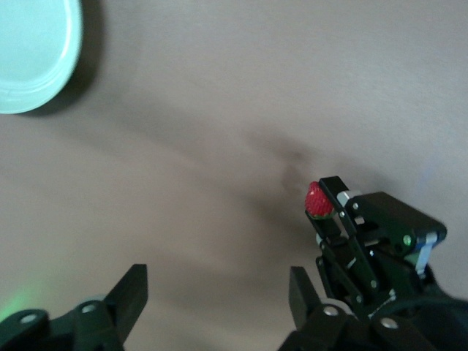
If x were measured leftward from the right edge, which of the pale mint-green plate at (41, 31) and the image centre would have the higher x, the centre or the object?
The object.
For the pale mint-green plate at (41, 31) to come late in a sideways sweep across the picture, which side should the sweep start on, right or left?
Right.
